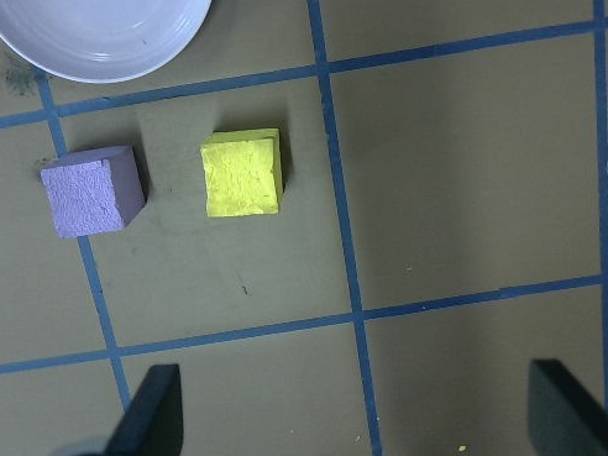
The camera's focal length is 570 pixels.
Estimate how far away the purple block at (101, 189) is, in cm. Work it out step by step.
Actual size ≈ 7.5 cm
Endpoints: (49, 203), (139, 180)
Size in pixels = √((139 − 49)² + (203 − 180)²) = 93 px
Distance from the camera = focal length × actual size ÷ size in pixels = 570 × 7.5 ÷ 93 = 46.0 cm
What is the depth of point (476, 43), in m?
0.492
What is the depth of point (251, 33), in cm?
48.8
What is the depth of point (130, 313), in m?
0.547
